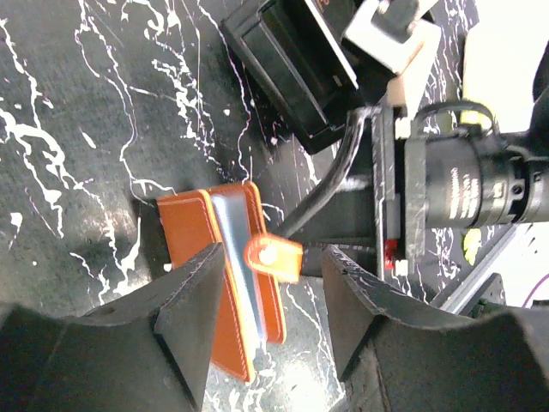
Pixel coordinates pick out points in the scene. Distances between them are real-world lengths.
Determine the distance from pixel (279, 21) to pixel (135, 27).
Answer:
About 10.9 centimeters, straight-line.
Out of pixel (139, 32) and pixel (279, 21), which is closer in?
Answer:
That's pixel (139, 32).
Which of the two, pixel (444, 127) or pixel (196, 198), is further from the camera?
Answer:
That would be pixel (444, 127).
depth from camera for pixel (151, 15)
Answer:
23.0 centimeters, roughly.
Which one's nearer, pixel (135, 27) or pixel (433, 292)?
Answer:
Pixel (135, 27) is nearer the lens.
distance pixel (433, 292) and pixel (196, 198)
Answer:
Around 37.5 centimeters, point to point.
